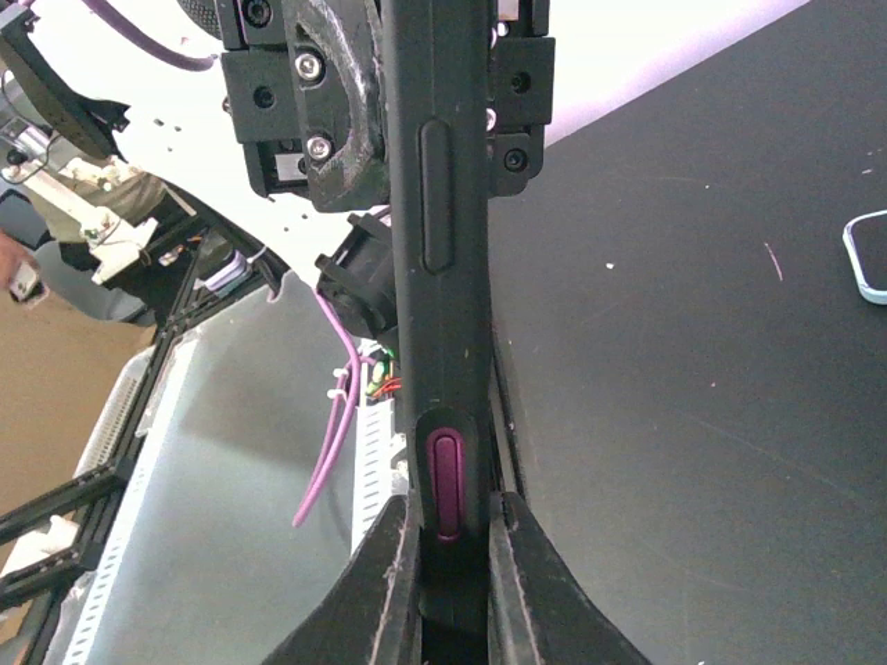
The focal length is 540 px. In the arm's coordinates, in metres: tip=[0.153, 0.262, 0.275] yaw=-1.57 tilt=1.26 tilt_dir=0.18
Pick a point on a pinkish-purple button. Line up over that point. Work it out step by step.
Pinkish-purple button: at (444, 482)
Going straight down, the gripper lands at: (453, 522)
Offset right in the image ~ 0.008 m
Offset up in the image ~ -0.002 m
Image right, in the arm's axes = (cos(yaw), sin(yaw)) = (cos(-1.57), sin(-1.57)) = (0.001, -1.000)
Image up, in the arm's axes = (-sin(yaw), cos(yaw)) = (1.000, 0.001)
Move = offset right * image right + offset up * image up = 0.008 * (0.001, -1.000) + (-0.002) * (1.000, 0.001) = (-0.002, -0.008) m
Target = tip + move = (0.153, 0.262) + (-0.002, -0.008) = (0.151, 0.254) m
Length of the move = sqrt((-0.002)**2 + (-0.008)**2) = 0.008 m
Lined up already (within 0.02 m)? 0.008 < 0.02, so yes
